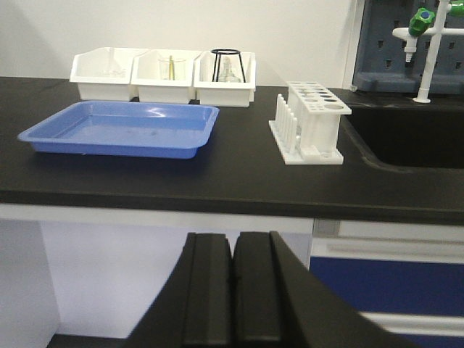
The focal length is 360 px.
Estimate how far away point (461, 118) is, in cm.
97.5
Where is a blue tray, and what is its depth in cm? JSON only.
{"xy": [118, 128], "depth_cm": 76.9}
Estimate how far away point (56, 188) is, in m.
0.532
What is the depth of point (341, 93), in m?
1.112
